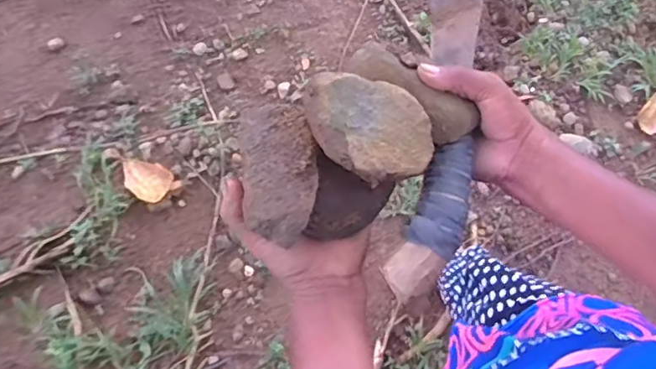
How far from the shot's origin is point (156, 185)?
1.58 m

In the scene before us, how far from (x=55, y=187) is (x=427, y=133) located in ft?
4.83

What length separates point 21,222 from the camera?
160.8 centimetres

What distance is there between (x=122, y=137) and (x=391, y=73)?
4.662 feet

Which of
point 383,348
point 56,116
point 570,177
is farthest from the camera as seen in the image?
point 56,116

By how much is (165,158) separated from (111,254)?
27.6 cm

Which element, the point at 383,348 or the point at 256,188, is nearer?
the point at 256,188

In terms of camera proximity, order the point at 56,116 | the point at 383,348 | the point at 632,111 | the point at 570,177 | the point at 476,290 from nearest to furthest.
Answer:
1. the point at 570,177
2. the point at 476,290
3. the point at 383,348
4. the point at 632,111
5. the point at 56,116

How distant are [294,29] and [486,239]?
899mm

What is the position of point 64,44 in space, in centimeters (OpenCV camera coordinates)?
(-78.4, -44.1, 186.2)

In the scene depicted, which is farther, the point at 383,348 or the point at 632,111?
the point at 632,111

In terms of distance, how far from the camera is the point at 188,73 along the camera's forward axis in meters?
1.75

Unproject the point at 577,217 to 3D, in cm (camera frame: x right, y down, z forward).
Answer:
(18.7, 2.6, 38.7)

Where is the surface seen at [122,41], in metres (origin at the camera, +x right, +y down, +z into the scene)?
(-0.615, -0.451, 1.839)

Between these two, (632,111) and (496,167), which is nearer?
(496,167)

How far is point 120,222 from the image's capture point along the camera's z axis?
155.7cm

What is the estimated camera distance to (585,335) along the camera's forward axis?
1.440 ft

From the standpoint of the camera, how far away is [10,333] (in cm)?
150.3

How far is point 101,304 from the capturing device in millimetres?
1541

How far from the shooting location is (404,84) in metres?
0.40

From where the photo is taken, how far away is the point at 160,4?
1.86 metres

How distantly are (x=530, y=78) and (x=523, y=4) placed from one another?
29.3 cm

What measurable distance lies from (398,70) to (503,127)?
3.60 inches
